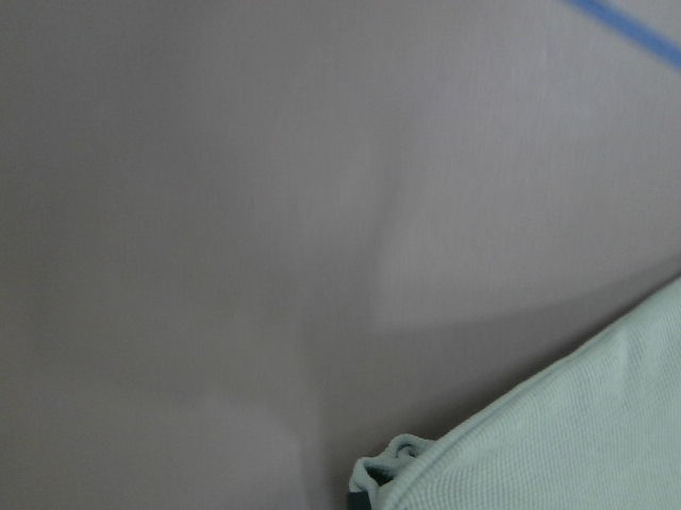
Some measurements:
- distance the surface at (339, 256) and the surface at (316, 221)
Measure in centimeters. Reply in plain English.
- Straight line: 1.6 cm.
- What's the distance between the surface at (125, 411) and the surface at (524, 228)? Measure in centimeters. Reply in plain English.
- About 17.2 cm.
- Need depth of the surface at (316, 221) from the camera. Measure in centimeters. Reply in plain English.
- It's about 19.3 cm away.
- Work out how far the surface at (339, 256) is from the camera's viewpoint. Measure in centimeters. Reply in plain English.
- Somewhere near 19.4 cm.
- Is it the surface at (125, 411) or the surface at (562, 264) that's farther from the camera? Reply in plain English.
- The surface at (562, 264) is further.
